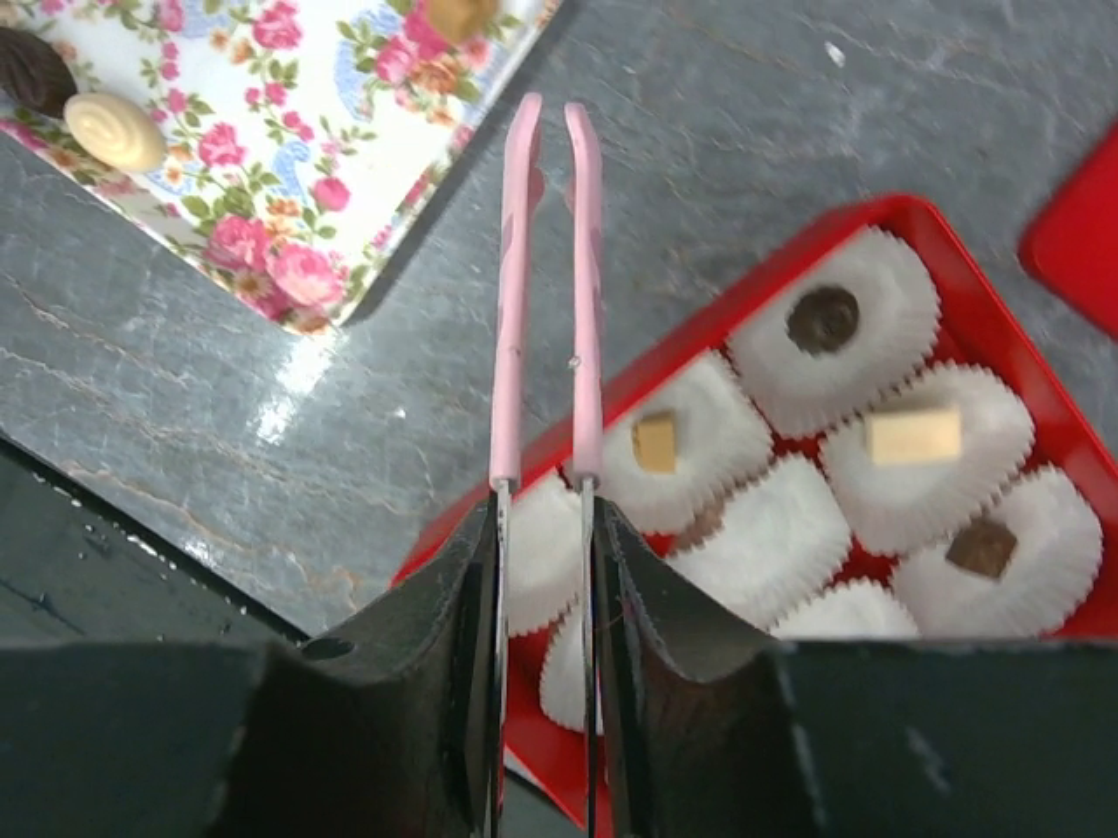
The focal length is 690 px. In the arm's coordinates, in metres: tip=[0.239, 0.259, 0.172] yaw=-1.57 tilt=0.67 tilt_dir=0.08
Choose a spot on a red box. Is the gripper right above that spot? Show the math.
Red box: at (980, 332)
Spot straight below the gripper: (572, 397)
Offset right in the image ≈ 0.161 m
Offset up in the image ≈ 0.032 m
Image right, in the arm's axes = (cos(yaw), sin(yaw)) = (cos(-1.57), sin(-1.57)) = (0.001, -1.000)
Image up, in the arm's axes = (-sin(yaw), cos(yaw)) = (1.000, 0.001)
Move = offset right × image right + offset up × image up = 0.161 × (0.001, -1.000) + 0.032 × (1.000, 0.001) = (0.032, -0.161) m
New position = tip + move = (0.239, 0.259) + (0.032, -0.161) = (0.271, 0.098) m
Length of the move = √(0.032² + (-0.161)²) = 0.164 m
Lined up (within 0.02 m)? 0.164 ≥ 0.02, so no
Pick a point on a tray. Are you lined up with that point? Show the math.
Tray: at (317, 121)
Spot straight below the gripper: (572, 397)
Offset right in the image ≈ -0.105 m
Offset up in the image ≈ 0.117 m
Image right, in the arm's axes = (cos(yaw), sin(yaw)) = (cos(-1.57), sin(-1.57)) = (0.001, -1.000)
Image up, in the arm's axes = (-sin(yaw), cos(yaw)) = (1.000, 0.001)
Move = offset right × image right + offset up × image up = -0.105 × (0.001, -1.000) + 0.117 × (1.000, 0.001) = (0.117, 0.105) m
New position = tip + move = (0.239, 0.259) + (0.117, 0.105) = (0.356, 0.364) m
Length of the move = √(0.117² + 0.105²) = 0.157 m
Lined up (within 0.02 m)? 0.157 ≥ 0.02, so no
